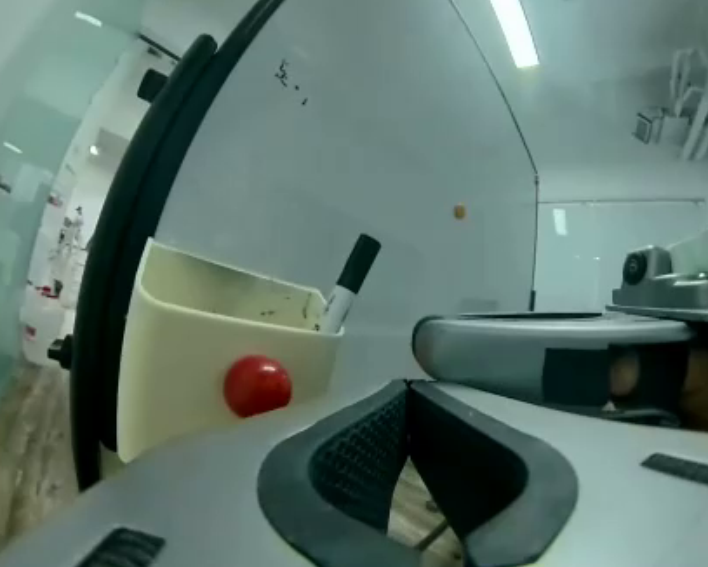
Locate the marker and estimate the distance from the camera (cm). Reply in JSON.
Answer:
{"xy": [352, 275], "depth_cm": 17.9}

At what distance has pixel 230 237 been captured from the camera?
22.1 centimetres

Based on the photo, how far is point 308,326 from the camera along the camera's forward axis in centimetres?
20.9

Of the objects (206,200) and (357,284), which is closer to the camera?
(357,284)

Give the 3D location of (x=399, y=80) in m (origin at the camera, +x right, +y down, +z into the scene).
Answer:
(0.059, -0.312, 0.331)

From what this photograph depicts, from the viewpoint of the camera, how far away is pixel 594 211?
67.52 inches

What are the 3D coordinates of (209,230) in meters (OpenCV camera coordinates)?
(-0.121, -0.042, 0.209)

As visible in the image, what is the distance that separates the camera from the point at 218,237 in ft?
0.704

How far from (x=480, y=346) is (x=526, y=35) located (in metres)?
2.166

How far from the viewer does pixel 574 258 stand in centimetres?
183.1

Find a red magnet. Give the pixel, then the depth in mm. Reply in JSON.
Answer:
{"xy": [258, 385], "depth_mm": 117}

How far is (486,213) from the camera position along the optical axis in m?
0.568

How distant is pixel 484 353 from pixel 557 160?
304.2 centimetres

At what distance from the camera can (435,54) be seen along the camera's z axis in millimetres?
386

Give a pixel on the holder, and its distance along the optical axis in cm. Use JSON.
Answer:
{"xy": [206, 334], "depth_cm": 11.6}

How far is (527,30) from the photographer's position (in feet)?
3.249

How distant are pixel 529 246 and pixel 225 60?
3.650 feet

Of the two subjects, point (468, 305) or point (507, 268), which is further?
point (507, 268)

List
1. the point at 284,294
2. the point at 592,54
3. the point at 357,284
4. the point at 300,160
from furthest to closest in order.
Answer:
the point at 592,54
the point at 300,160
the point at 284,294
the point at 357,284

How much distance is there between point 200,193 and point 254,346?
145 mm
